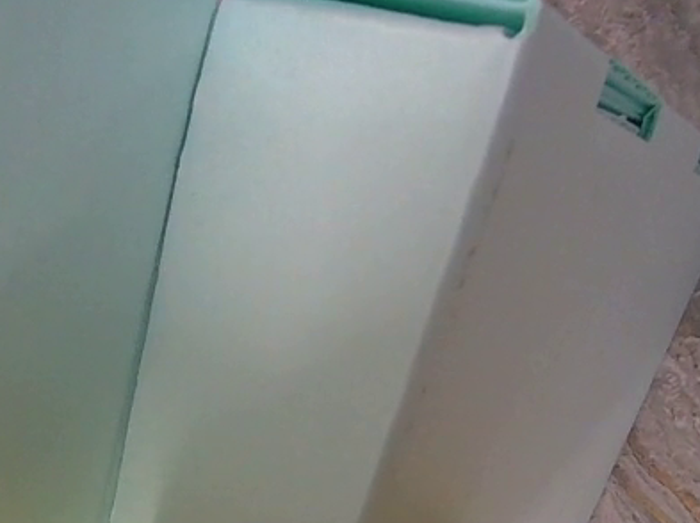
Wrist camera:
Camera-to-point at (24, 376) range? I'd estimate 0.078m.
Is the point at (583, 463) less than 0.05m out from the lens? No.
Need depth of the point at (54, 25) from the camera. About 0.072m from the camera.
